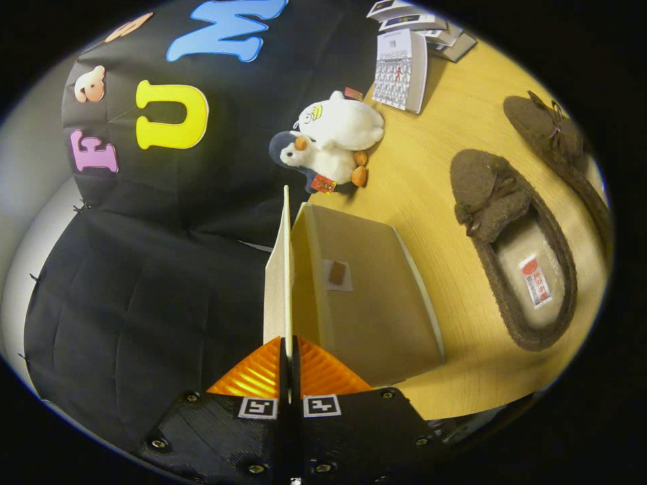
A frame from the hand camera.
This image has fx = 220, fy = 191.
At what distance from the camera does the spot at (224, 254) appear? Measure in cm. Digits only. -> 93.1
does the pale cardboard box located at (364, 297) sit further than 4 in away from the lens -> yep
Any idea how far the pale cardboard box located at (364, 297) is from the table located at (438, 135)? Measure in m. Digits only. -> 0.319
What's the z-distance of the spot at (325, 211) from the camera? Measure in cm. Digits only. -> 30.6
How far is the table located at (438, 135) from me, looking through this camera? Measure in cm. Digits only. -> 29.3
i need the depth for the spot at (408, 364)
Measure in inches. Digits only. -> 7.6
